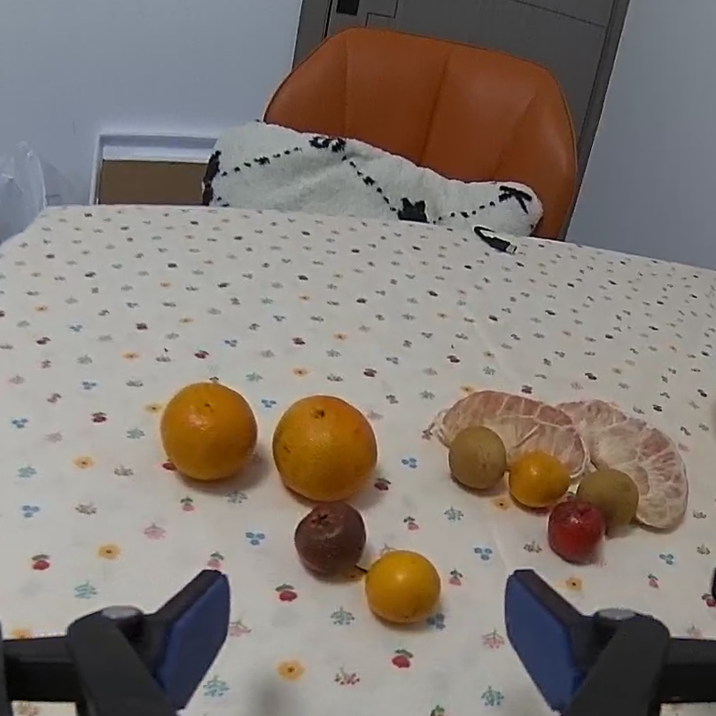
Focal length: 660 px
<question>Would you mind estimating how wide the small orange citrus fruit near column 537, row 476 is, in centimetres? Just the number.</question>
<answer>2.7</answer>
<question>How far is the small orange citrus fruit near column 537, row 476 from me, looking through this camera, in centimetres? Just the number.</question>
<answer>27.1</answer>
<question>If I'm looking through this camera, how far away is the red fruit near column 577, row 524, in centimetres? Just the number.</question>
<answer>25.0</answer>
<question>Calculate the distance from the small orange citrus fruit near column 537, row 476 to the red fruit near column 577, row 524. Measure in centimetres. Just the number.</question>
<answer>3.0</answer>
